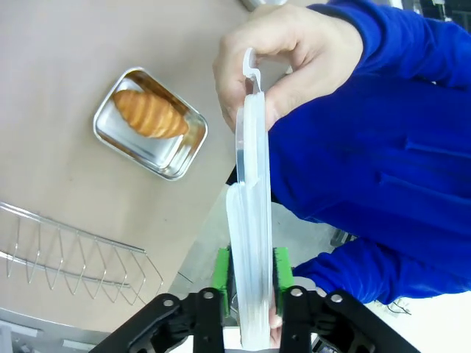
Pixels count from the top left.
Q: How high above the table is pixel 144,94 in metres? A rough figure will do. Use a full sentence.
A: Measured up from the table, pixel 144,94 is at 0.03 m.
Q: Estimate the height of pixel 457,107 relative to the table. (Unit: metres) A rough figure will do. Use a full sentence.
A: Pixel 457,107 is 0.42 m above the table.
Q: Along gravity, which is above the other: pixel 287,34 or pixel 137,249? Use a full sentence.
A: Of pixel 287,34 and pixel 137,249, pixel 287,34 is higher.
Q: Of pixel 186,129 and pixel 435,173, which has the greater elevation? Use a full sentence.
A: Of pixel 186,129 and pixel 435,173, pixel 435,173 is higher.
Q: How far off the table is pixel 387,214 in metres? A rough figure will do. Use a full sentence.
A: Relative to the table, the height of pixel 387,214 is 0.34 m.
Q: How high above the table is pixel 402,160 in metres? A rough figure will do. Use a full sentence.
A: Relative to the table, the height of pixel 402,160 is 0.35 m.
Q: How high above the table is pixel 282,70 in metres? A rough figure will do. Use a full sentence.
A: Pixel 282,70 is 0.00 m above the table.
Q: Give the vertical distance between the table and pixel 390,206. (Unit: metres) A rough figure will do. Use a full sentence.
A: Measured up from the table, pixel 390,206 is at 0.34 m.
